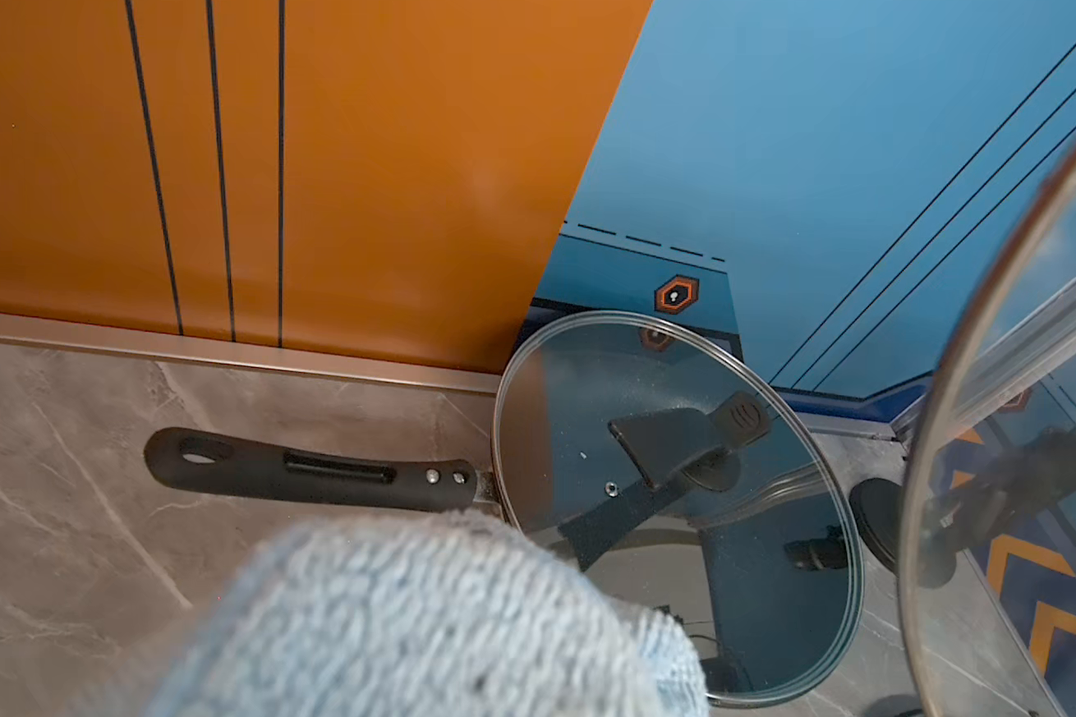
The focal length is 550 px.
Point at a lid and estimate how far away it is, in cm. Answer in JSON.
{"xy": [662, 474], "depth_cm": 29.0}
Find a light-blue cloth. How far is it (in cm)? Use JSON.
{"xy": [410, 693], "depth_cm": 6.4}
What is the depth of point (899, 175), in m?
0.463
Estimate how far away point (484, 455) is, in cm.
46.8
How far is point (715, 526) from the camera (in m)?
0.499
